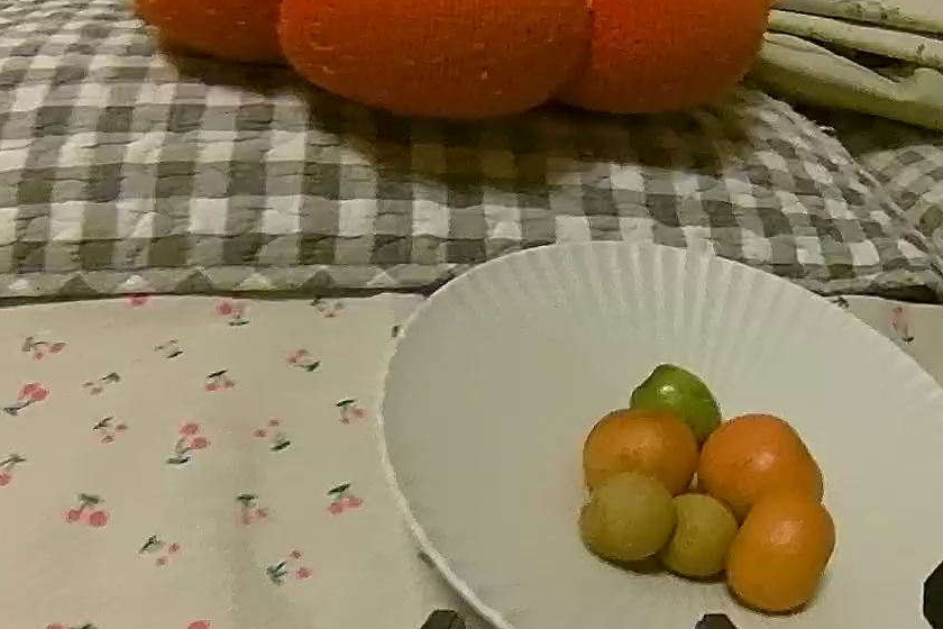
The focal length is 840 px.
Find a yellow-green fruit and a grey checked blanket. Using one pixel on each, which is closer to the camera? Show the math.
Yellow-green fruit: at (706, 529), depth: about 24.9 cm
Grey checked blanket: at (20, 144), depth: about 28.3 cm
Comparison: 24.9 < 28.3
Answer: yellow-green fruit
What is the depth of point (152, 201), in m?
0.299
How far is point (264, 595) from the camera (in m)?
0.225
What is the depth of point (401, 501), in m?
0.214
